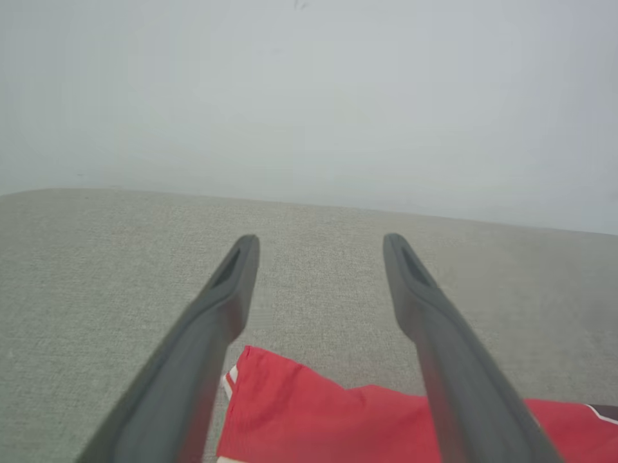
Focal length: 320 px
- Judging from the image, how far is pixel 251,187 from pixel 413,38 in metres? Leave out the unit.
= 0.378
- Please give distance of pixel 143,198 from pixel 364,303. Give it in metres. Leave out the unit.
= 0.330
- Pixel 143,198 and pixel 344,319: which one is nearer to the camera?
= pixel 344,319
